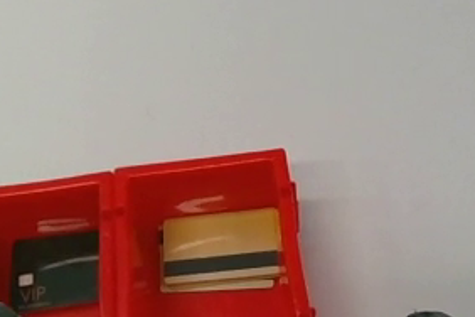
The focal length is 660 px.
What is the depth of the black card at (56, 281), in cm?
53.6
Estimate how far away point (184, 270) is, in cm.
48.9
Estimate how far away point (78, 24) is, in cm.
62.8
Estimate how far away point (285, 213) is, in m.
0.430
